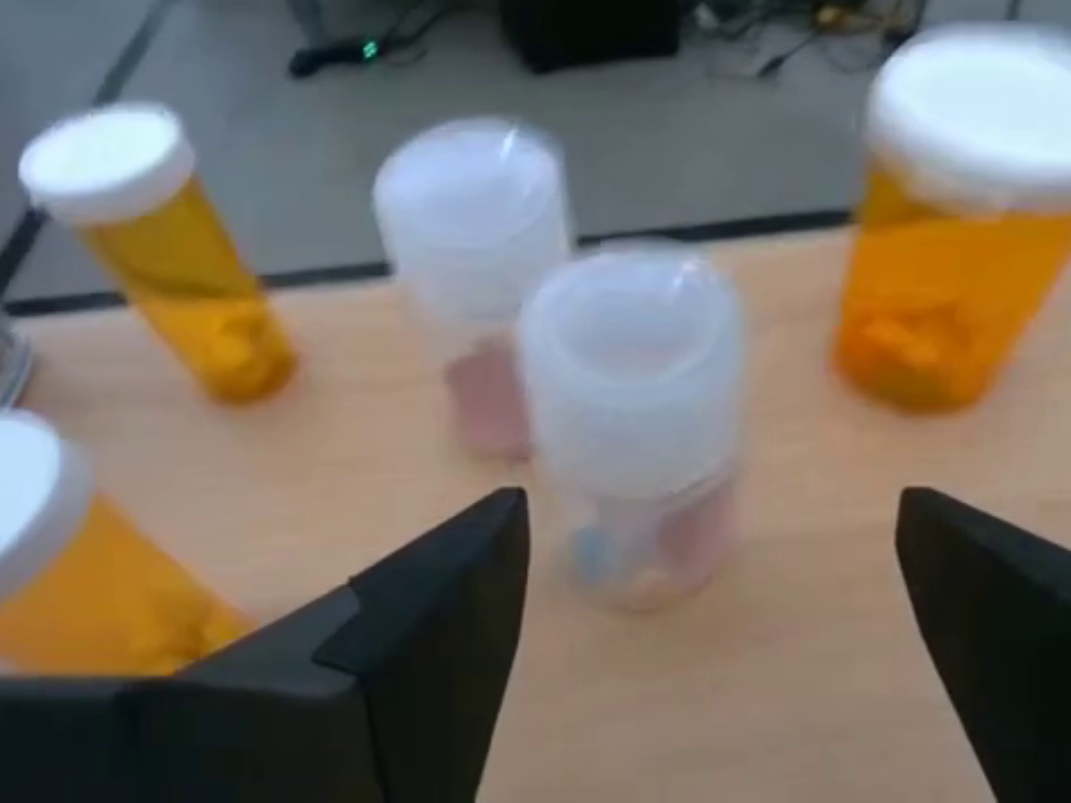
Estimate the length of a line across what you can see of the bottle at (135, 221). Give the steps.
Physical size ~ 6.3 cm
Edge pixels: (82, 115), (226, 402)
Apparent size = sqrt((226 - 82)**2 + (402 - 115)**2) = 321 px
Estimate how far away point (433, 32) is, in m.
2.29
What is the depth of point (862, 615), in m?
0.13
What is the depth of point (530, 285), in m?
0.12
